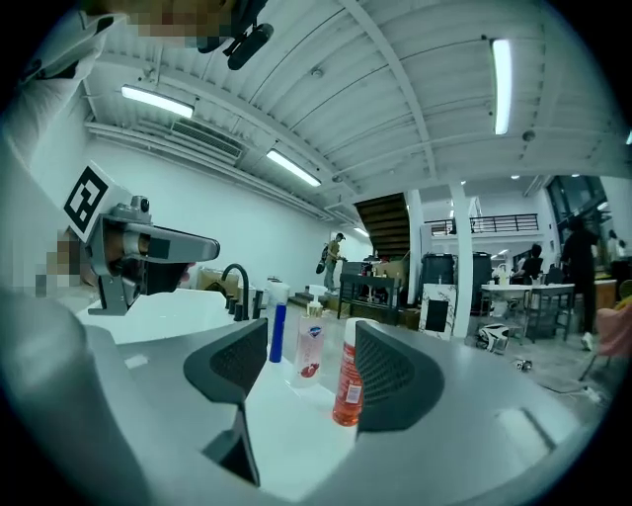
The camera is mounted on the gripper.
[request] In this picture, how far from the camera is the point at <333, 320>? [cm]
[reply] 231.8
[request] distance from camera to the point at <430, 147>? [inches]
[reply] 59.7
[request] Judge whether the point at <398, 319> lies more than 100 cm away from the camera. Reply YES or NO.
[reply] YES
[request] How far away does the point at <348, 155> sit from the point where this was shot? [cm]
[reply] 224.3
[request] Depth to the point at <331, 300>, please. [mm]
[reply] 3105
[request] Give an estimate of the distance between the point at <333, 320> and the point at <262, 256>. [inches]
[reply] 77.5
